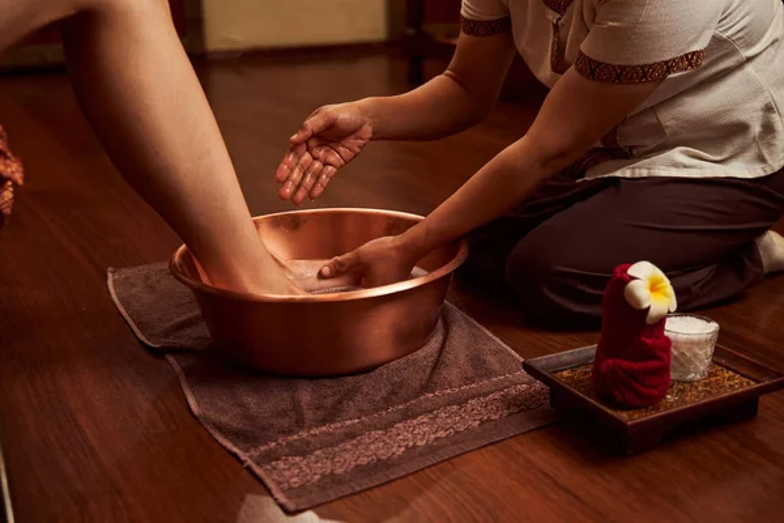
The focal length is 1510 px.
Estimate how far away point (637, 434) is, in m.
1.782
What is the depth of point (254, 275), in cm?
194.0
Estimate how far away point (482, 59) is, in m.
2.301
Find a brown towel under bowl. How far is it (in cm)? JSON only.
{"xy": [336, 409], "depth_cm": 189.7}
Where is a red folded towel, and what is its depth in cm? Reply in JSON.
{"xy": [634, 340], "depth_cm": 176.3}
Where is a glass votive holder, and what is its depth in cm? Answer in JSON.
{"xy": [691, 345], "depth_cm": 183.4}
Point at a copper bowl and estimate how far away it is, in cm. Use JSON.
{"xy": [324, 314], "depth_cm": 188.1}
